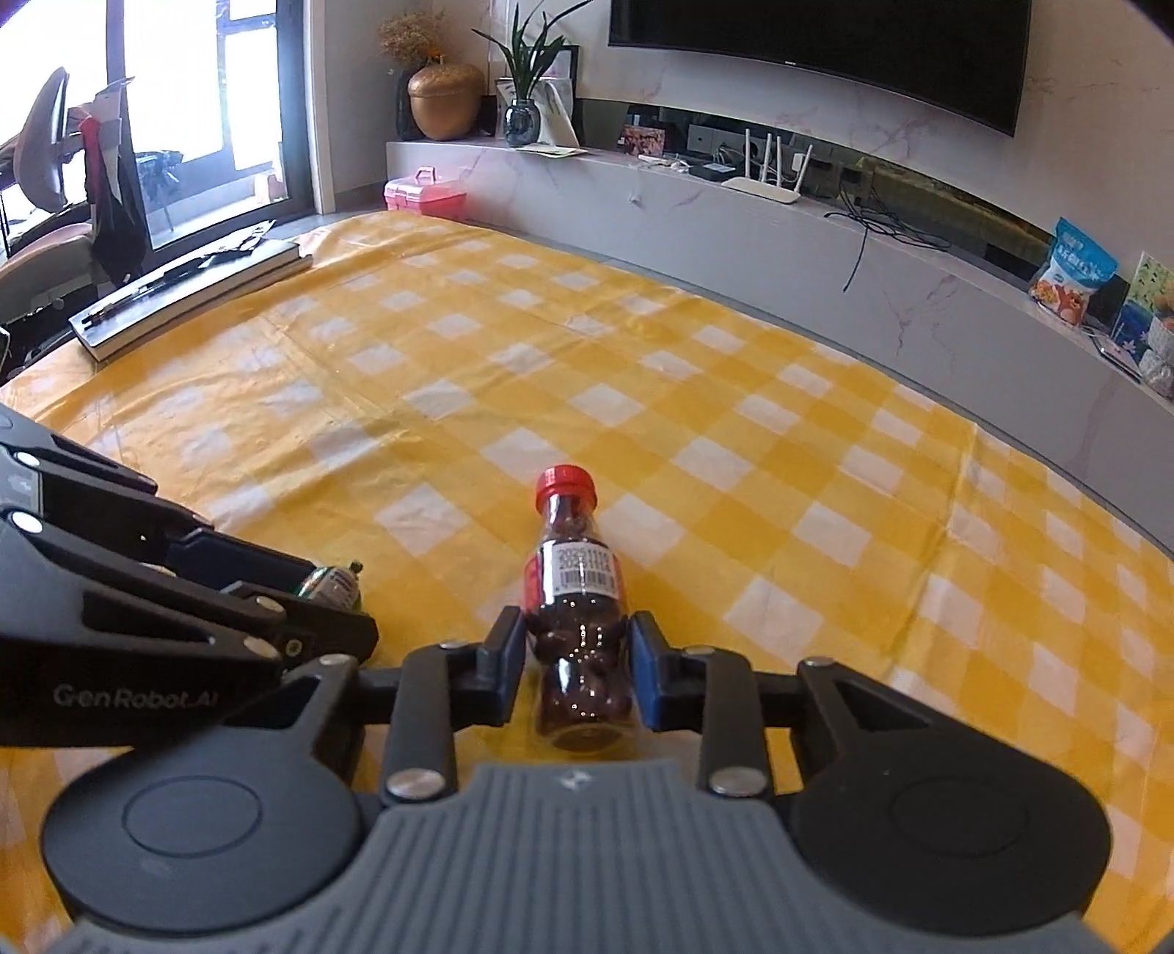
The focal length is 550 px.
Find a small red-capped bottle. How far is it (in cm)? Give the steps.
Pixel: (577, 617)
Edge pixels: (527, 613), (624, 604)
Span in the image = √((624 − 527)² + (613 − 604)²) = 97 px
Real span ≈ 2.3 cm
Depth = focal length × real span / span in the image = 550 × 2.3 / 97 = 13.0 cm
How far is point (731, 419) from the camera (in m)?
0.265
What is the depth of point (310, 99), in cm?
169.1
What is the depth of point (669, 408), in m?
0.269
